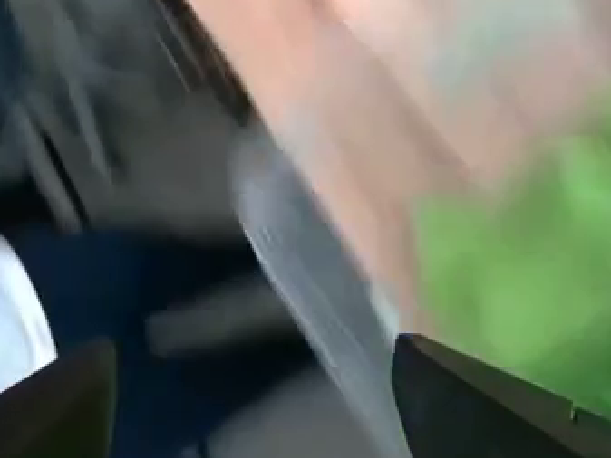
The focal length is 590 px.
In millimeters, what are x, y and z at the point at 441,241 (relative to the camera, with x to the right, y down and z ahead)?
(77, 8, 362)

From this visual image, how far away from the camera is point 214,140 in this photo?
4.411 feet

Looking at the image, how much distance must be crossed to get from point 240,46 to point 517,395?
1.302ft

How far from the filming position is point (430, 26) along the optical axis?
349 mm

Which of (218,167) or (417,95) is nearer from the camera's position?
(417,95)

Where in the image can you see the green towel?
(597, 277)

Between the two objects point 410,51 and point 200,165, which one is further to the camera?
point 200,165

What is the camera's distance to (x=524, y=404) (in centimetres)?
8.2

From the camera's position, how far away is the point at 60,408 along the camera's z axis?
7.1 centimetres

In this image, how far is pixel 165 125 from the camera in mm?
1403

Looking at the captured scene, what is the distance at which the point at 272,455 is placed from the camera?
129.7 centimetres

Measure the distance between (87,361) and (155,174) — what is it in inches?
55.66

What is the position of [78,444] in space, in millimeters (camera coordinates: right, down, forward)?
(-32, 30, 77)

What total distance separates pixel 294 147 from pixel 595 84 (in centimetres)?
18.7

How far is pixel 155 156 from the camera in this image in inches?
56.69

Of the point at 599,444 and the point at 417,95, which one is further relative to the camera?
the point at 417,95

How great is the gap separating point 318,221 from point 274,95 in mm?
96

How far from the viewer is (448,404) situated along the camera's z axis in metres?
0.090
